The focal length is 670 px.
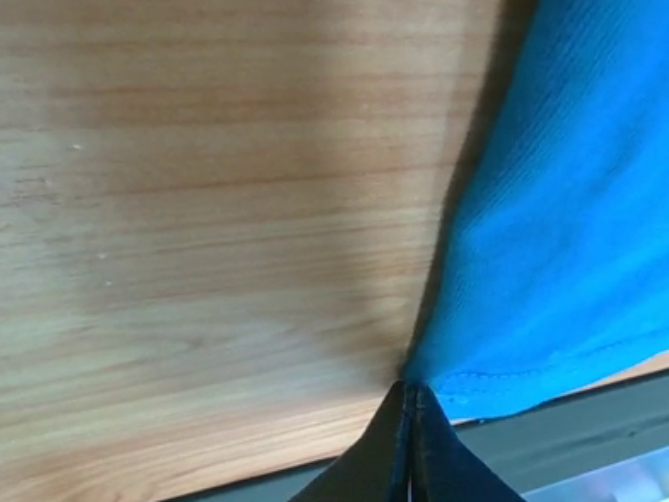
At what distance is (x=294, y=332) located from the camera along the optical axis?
0.112 metres

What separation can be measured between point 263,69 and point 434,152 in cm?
2.6

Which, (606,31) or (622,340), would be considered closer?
(606,31)

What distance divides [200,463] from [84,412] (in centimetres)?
4.5

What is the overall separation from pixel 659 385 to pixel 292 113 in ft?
0.648

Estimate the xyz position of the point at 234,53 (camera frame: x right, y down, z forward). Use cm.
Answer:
(-0.9, -1.8, 6.4)

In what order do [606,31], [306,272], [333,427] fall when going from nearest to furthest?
[606,31] → [306,272] → [333,427]

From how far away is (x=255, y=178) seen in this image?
3.08 inches

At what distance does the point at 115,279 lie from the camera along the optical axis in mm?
87

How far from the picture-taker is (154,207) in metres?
0.078

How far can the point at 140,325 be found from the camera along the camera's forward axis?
97 millimetres

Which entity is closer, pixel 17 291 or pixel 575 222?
pixel 17 291

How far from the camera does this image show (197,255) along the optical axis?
0.286 ft

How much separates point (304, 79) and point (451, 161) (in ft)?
0.083

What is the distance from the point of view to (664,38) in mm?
76

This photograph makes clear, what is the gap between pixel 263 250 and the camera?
9.0 centimetres

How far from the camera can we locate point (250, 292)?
9.8 centimetres

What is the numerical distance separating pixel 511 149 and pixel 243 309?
4.6 cm

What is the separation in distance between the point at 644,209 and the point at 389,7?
6.8cm

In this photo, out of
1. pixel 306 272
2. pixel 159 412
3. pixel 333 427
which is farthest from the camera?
pixel 333 427

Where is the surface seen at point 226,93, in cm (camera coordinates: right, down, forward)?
(-1.0, -1.5, 6.7)

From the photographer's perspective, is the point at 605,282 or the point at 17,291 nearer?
the point at 17,291

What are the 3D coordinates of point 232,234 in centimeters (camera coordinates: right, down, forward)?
(-1.2, -0.2, 8.6)
